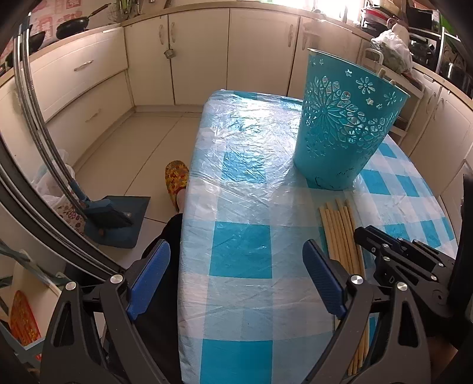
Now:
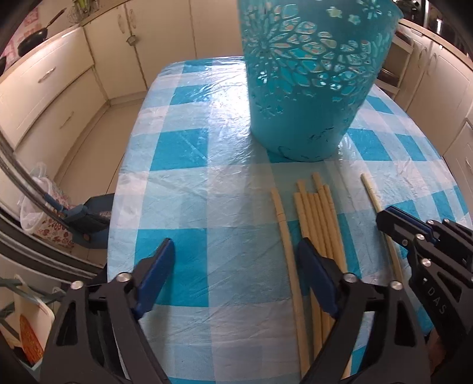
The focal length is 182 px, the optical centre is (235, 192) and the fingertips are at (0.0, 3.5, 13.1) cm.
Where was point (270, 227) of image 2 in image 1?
[311, 229]
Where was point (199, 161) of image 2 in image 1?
[260, 179]
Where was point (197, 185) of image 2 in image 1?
[261, 196]
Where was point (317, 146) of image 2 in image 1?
[340, 180]
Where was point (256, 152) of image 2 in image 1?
[299, 179]
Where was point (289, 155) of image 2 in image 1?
[321, 184]
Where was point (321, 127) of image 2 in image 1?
[346, 167]
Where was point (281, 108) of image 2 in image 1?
[324, 152]
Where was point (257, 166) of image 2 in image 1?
[300, 189]
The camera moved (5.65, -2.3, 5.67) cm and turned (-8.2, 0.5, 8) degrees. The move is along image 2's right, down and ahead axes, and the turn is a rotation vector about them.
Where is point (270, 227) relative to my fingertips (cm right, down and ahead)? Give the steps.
Same point in image 1: (311, 229)
Lens distortion: too large to triangulate
Depth by eye ≈ 12.7 cm
Right of the camera ≈ 2.5 cm
Down from the camera ≈ 2.6 cm
Offset = (right, down, depth) − fingertips = (2.5, 2.6, 12.7) − (0.0, 3.5, 13.1) = (2.5, -0.9, -0.4) cm
Would the fingertips close on that exact spot? maybe
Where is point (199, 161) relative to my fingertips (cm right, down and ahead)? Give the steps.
Same point in image 1: (260, 179)
Lens distortion: small
With the camera's turn undone = (260, 179) rotated by (8.2, -0.5, -8) degrees = (255, 149)
Parallax in x = 255 − 199 = 56 px
Pixels from centre = 255 − 235 = 20 px
Depth = (focal length × move right − pixels from centre × move ahead) ÷ parallax = (182 × 5.65 − 20 × 5.67) ÷ 56 = (1028.3 − 113.4) ÷ 56 = 914.9 ÷ 56 = 16.3 cm
Right of the camera = (x − centre x) × depth ÷ focal length = (199 − 235) × 16.3 ÷ 182 = -3.2 cm
Down from the camera = (y − centre y) × depth ÷ focal length = (161 − 192) × 16.3 ÷ 182 = -2.8 cm
Offset = (right, down, depth) − fingertips = (-3.2, -2.8, 16.3) − (0.0, 3.5, 13.1) = (-3.2, -6.3, 3.2) cm
Would the fingertips close on that exact spot? no
